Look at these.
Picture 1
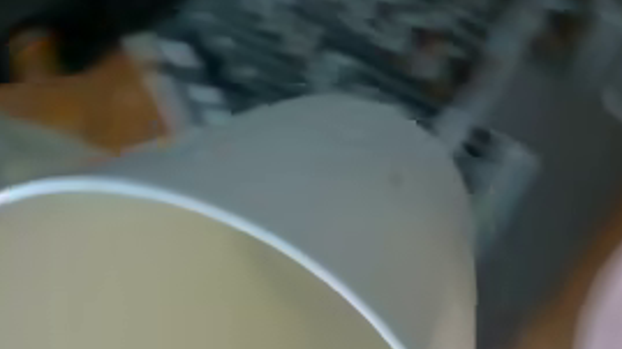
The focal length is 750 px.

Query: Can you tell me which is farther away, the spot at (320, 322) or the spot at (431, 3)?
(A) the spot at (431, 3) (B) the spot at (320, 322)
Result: (A)
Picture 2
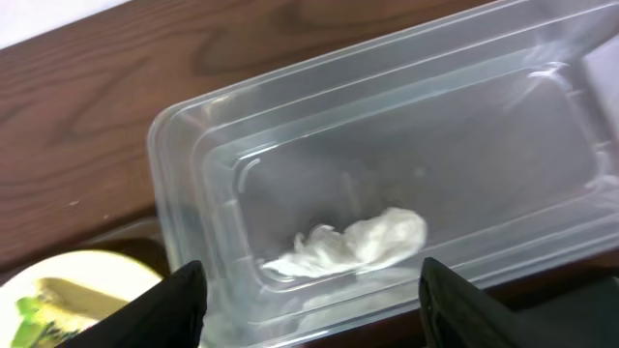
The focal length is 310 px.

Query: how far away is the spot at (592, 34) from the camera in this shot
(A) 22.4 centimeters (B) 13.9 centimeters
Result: (A)
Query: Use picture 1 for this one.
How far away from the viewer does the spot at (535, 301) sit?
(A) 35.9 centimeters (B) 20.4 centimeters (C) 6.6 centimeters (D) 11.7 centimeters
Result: (A)
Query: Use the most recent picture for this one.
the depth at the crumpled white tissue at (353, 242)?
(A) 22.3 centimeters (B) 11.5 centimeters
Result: (A)
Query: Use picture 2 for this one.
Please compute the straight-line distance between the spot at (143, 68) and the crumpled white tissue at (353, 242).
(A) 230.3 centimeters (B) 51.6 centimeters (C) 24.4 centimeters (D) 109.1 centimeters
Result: (C)
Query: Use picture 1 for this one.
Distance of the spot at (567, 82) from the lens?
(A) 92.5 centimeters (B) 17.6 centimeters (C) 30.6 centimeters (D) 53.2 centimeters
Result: (C)
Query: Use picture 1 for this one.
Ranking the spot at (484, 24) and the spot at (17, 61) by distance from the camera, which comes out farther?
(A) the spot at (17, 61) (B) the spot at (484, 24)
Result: (B)
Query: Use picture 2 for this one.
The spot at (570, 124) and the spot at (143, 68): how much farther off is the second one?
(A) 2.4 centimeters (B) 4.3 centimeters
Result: (B)
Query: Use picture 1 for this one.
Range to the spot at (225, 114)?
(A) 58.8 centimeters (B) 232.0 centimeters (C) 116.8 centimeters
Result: (A)
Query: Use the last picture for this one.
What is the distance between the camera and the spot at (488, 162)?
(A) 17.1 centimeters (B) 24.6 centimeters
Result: (B)
